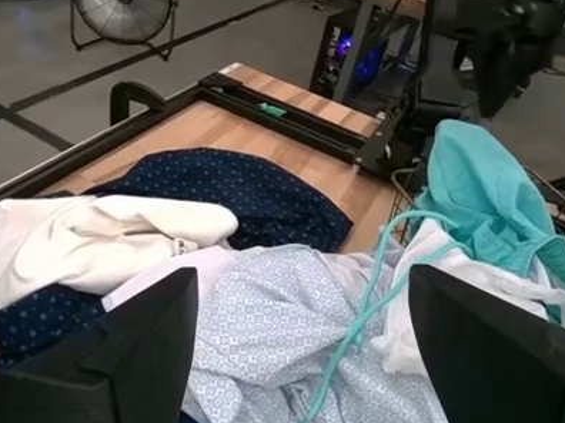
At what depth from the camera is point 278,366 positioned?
36.9 cm

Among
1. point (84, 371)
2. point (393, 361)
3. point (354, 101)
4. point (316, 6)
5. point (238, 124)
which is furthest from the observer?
point (316, 6)

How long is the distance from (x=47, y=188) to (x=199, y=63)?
2.617 metres

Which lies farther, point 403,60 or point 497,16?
point 403,60

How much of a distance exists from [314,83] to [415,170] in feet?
7.279

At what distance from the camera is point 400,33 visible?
306.4 centimetres

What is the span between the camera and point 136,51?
296.3 centimetres

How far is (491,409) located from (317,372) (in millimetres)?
337

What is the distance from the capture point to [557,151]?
9.581 feet

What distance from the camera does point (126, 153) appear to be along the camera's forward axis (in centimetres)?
67.0

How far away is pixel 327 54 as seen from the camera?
106.15 inches

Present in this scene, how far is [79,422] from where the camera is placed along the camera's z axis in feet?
0.164

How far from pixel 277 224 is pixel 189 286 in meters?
0.494

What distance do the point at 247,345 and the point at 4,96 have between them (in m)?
2.462

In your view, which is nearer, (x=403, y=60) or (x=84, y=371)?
(x=84, y=371)

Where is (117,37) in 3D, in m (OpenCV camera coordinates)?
(-1.050, -1.108, 2.887)

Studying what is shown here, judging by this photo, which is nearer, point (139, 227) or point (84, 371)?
point (84, 371)

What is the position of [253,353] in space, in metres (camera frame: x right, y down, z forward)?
(-0.024, 0.114, 0.368)

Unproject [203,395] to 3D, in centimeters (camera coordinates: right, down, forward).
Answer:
(-6.0, 13.9, 34.7)

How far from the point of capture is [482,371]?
7.8cm

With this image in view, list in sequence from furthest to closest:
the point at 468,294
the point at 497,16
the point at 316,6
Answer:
the point at 316,6 → the point at 497,16 → the point at 468,294

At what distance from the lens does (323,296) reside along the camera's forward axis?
432 mm

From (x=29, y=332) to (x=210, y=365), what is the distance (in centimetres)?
16.2
